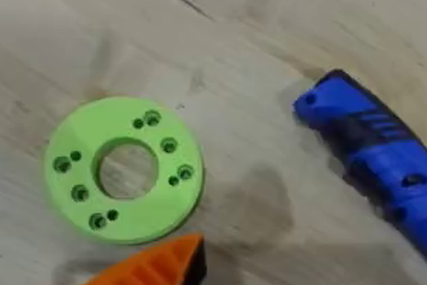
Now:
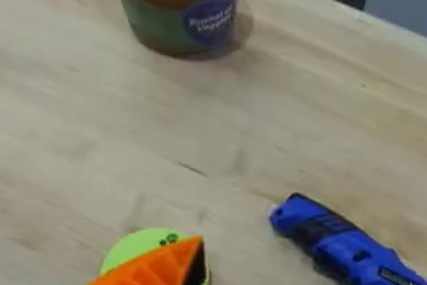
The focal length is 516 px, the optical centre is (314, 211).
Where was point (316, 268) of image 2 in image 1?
[346, 178]
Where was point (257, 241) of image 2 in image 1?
[271, 130]
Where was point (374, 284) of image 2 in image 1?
[424, 222]
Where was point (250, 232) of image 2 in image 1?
[262, 113]
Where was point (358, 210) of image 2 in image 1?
[413, 100]
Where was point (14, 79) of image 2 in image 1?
out of view
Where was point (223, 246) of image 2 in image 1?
[222, 131]
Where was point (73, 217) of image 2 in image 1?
[4, 61]
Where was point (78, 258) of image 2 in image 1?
[12, 127]
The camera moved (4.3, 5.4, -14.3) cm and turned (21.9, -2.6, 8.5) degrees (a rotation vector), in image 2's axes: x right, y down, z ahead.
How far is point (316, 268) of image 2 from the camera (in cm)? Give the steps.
Match in image 1: (346, 178)
Lens distortion: small
With the camera's turn undone = (346, 178) rotated by (-21.9, 2.6, -8.5) degrees = (382, 374)
Disparity in y = 374 − 268 = 106 px
Pixels from centre = 374 − 211 = 163 px
Depth = (focal length × move down − pixels from centre × move ahead) ÷ disparity = (516 × 5.4 − 163 × (-14.3)) ÷ 106 = (2786.4 − (-2330.9)) ÷ 106 = 5117.3 ÷ 106 = 48.3 cm
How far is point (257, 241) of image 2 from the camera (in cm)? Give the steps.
Match in image 1: (271, 130)
Lens distortion: small
With the camera's turn undone = (271, 130) rotated by (-21.9, 2.6, -8.5) degrees = (297, 335)
Disparity in y = 335 − 241 = 94 px
Pixels from centre = 335 − 211 = 124 px
Depth = (focal length × move down − pixels from centre × move ahead) ÷ disparity = (516 × 5.4 − 124 × (-14.3)) ÷ 94 = (2786.4 − (-1773.2)) ÷ 94 = 4559.6 ÷ 94 = 48.5 cm
